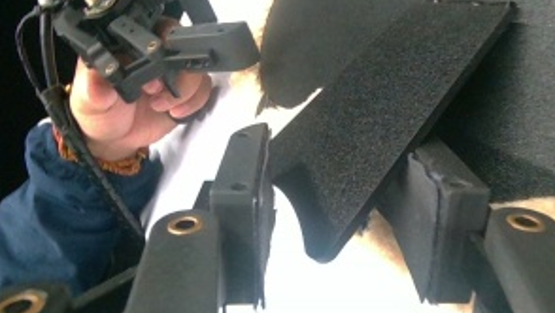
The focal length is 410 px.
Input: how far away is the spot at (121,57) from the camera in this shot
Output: The spot at (121,57) lies at roughly 221mm from the camera.
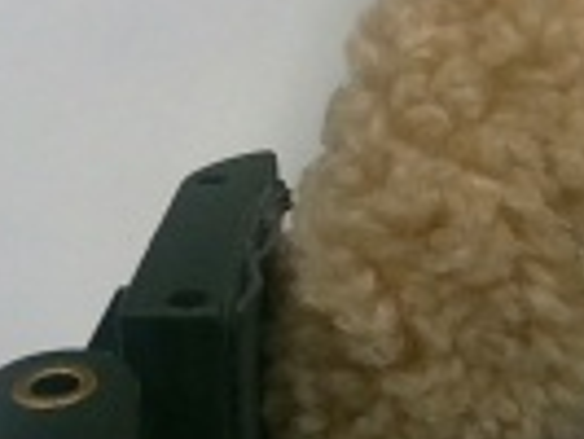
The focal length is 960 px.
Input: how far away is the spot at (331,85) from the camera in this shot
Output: The spot at (331,85) lies at roughly 250mm from the camera.
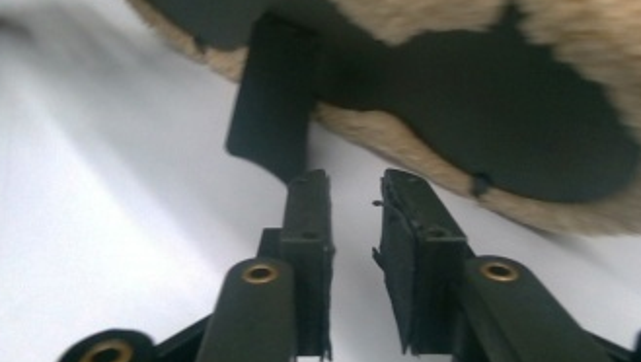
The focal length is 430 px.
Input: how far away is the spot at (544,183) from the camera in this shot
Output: The spot at (544,183) lies at roughly 160mm from the camera.
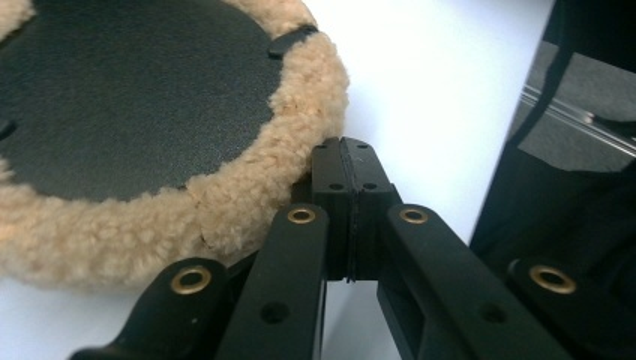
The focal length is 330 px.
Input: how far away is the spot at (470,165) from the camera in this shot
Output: The spot at (470,165) lies at roughly 133mm from the camera.
